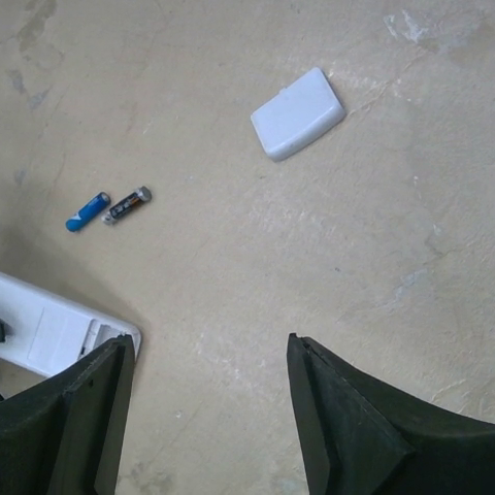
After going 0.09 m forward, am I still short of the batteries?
yes
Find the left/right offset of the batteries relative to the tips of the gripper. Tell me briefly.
0.094 m left to line up with the batteries.
